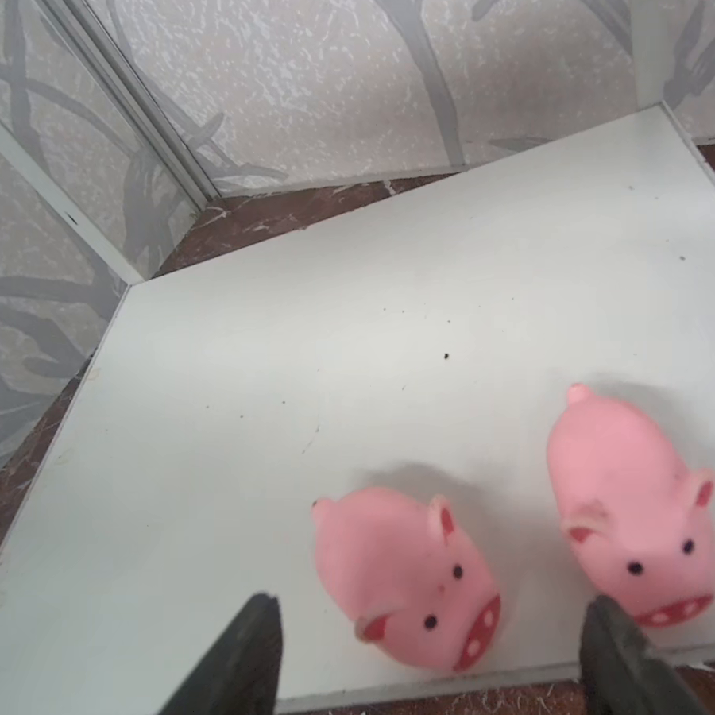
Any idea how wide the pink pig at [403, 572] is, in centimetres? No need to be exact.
3 centimetres
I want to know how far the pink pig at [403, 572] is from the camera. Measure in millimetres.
120 millimetres
